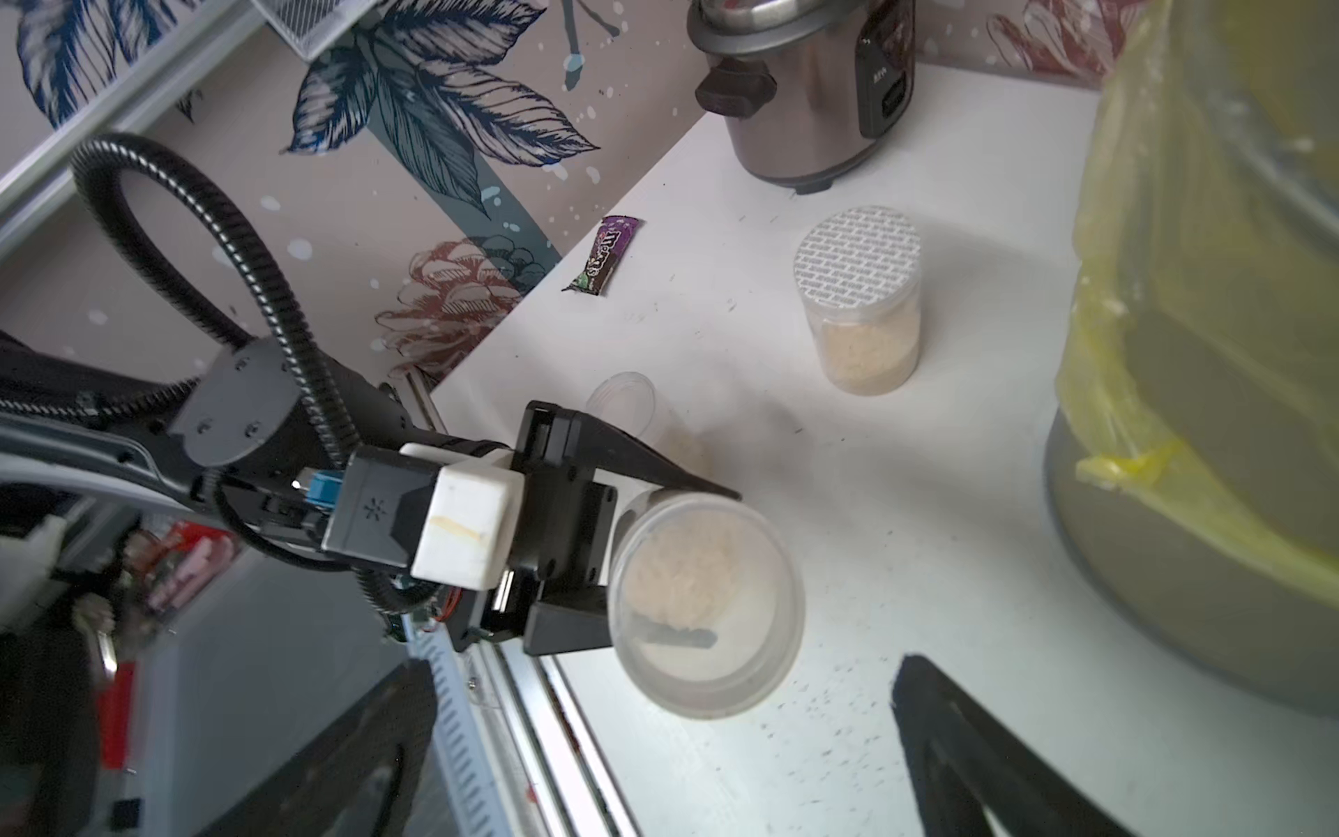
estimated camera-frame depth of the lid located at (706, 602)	130 mm.
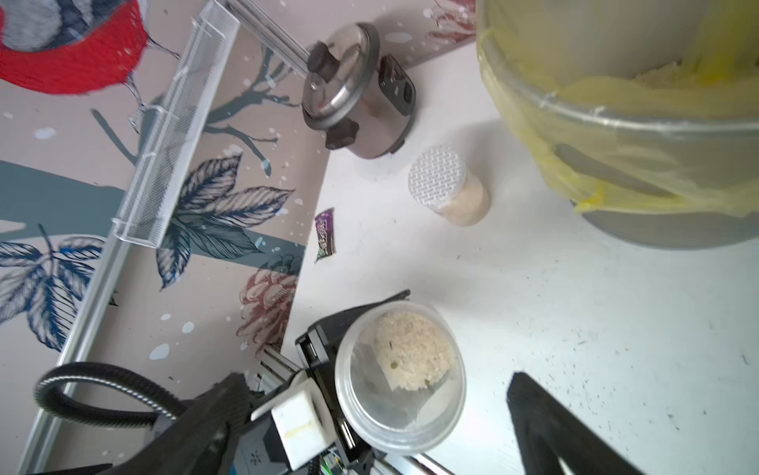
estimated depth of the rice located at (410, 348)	202 mm.
